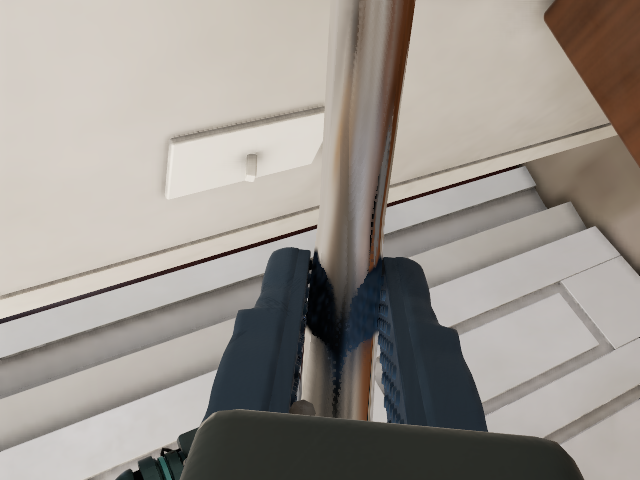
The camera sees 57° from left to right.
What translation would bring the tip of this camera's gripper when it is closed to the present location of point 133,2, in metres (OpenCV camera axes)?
(-0.085, -0.111, 0.080)

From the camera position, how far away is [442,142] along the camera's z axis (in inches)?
21.73

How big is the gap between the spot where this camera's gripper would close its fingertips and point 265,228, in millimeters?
391

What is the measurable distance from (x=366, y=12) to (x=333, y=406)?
9.9cm

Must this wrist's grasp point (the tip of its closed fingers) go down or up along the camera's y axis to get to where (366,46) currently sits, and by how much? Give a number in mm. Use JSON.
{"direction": "up", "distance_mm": 59}

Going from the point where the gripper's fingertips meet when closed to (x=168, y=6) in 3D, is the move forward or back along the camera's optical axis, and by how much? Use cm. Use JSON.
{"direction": "forward", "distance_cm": 9.0}

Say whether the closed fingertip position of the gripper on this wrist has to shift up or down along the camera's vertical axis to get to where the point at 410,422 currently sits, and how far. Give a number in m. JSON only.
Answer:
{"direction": "down", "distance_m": 0.019}

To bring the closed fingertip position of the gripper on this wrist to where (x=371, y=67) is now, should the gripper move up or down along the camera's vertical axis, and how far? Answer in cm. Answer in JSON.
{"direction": "up", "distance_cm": 5.4}

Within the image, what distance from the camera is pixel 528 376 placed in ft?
4.311

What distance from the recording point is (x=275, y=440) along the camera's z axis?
46 mm

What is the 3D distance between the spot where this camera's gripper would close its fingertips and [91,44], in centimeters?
17.2

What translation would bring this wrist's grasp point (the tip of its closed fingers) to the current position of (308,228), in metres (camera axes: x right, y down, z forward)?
(-0.037, -0.041, 1.383)

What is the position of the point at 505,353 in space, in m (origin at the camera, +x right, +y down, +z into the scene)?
(0.420, 0.257, 1.339)

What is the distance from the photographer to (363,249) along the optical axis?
151 mm

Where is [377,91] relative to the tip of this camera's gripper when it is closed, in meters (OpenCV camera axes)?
(0.008, -0.048, -0.020)

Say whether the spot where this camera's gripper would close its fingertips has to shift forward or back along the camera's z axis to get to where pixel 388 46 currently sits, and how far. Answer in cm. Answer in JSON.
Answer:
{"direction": "back", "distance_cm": 2.0}

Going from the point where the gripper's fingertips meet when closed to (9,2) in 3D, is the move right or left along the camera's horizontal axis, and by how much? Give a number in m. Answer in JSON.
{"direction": "left", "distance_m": 0.124}

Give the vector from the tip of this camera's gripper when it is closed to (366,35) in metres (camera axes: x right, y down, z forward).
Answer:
(0.005, -0.062, -0.021)
